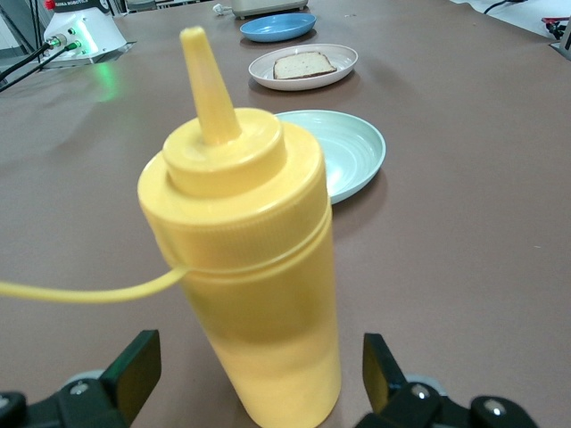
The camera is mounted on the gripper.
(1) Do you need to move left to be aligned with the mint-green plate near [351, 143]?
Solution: no
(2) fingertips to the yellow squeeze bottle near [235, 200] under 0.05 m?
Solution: no
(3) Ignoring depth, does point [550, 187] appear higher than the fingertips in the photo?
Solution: yes
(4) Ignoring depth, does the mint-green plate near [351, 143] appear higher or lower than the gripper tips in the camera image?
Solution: higher
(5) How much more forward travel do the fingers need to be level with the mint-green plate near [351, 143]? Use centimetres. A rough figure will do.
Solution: approx. 26 cm
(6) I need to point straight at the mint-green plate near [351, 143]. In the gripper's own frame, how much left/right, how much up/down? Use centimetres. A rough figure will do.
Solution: right 9 cm and up 12 cm
